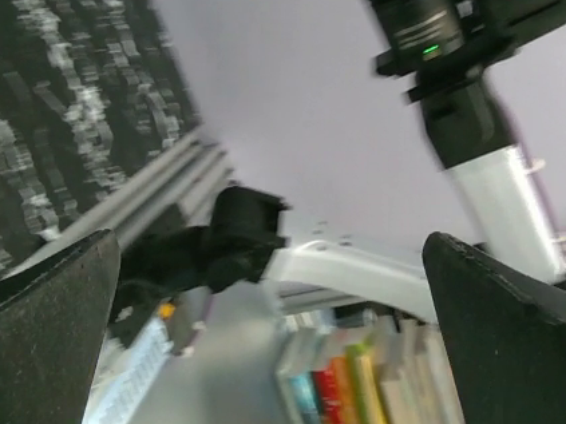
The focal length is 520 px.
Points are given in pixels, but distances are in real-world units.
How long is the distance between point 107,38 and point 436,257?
1.772 ft

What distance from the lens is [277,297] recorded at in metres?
0.892

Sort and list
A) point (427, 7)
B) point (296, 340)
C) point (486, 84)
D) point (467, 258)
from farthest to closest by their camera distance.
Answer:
1. point (296, 340)
2. point (486, 84)
3. point (427, 7)
4. point (467, 258)

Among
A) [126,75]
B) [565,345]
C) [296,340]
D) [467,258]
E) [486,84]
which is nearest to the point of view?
[565,345]

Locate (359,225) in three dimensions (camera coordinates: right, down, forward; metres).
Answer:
(0.121, 0.020, 0.834)

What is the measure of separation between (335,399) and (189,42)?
57.0 cm

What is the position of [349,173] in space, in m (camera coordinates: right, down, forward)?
(0.103, -0.060, 0.801)

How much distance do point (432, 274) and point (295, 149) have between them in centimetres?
66.5

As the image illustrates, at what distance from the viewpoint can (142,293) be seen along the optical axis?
1.690 ft

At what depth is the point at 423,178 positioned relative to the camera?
0.784 m

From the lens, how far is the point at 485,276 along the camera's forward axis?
111 mm

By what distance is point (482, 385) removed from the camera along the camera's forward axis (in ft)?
0.369

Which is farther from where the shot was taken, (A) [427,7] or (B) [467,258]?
(A) [427,7]

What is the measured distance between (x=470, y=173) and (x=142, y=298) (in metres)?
0.325

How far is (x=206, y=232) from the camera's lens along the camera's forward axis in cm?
50.3

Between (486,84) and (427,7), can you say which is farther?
(486,84)

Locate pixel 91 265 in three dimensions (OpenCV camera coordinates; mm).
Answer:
(-46, 13, 125)

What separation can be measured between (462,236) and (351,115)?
25.6 centimetres

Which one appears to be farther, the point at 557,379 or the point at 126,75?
the point at 126,75

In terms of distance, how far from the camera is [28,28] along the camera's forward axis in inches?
18.09

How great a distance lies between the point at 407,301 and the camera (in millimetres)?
519

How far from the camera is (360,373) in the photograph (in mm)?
773

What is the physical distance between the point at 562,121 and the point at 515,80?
0.086 m
